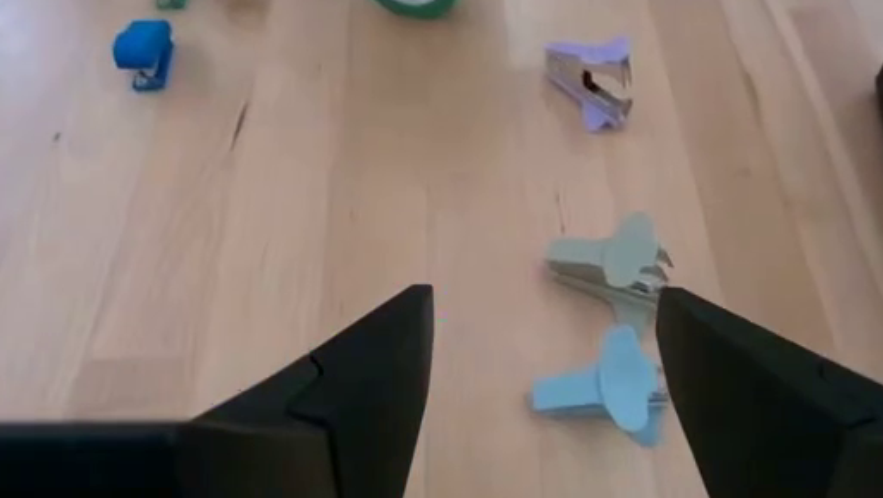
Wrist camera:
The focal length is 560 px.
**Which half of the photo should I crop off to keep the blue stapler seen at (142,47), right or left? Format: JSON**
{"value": "right"}

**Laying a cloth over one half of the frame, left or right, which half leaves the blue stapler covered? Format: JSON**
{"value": "left"}

